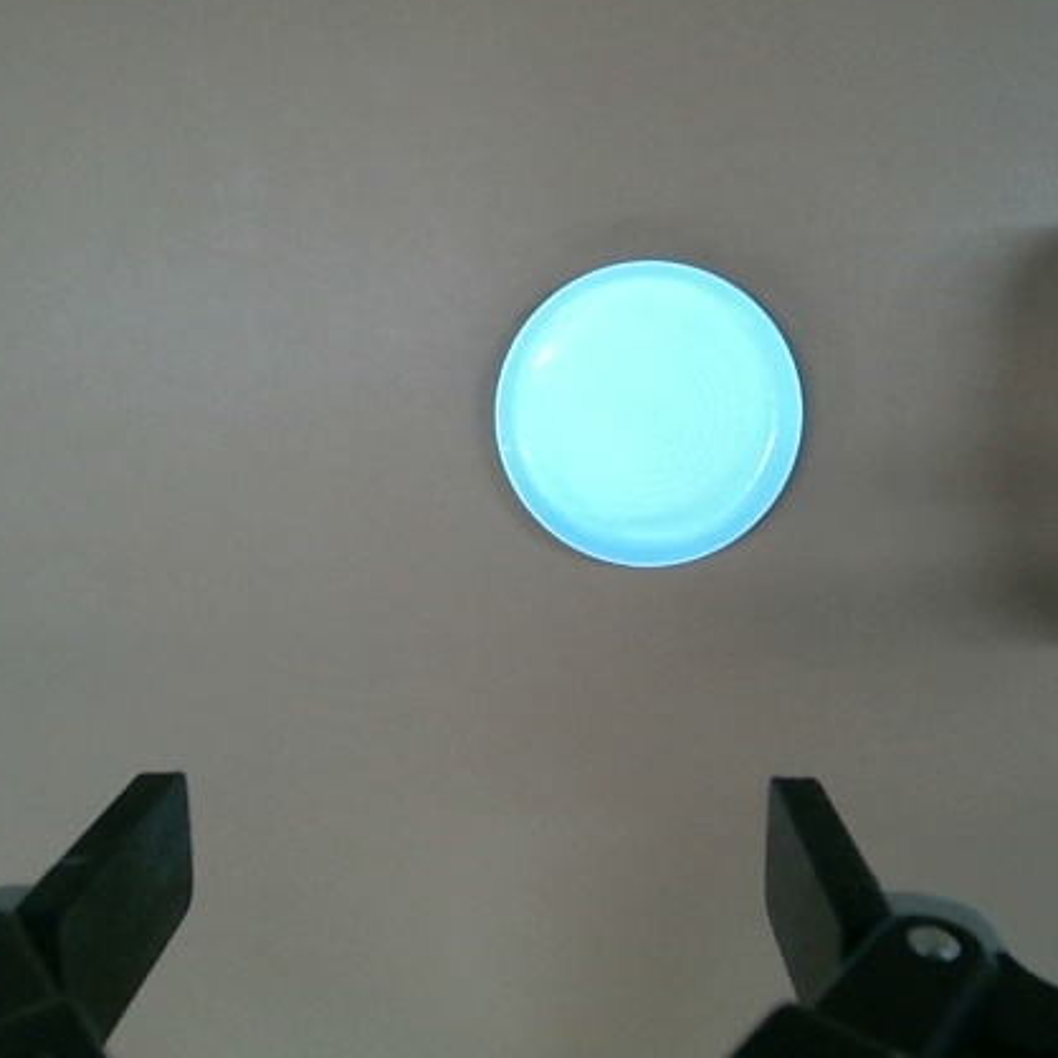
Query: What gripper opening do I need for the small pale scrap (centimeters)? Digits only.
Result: Not in view.
